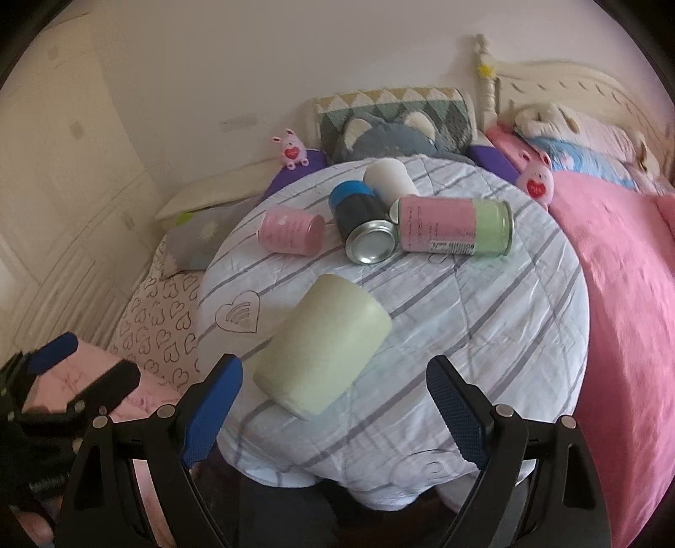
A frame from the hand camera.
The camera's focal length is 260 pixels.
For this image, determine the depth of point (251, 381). 23.8cm
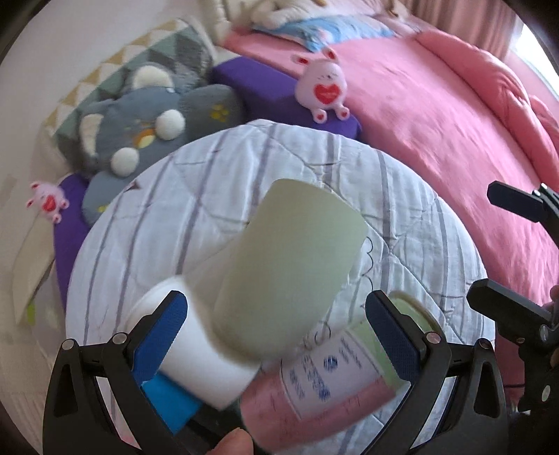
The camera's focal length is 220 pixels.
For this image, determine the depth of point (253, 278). 11.7cm
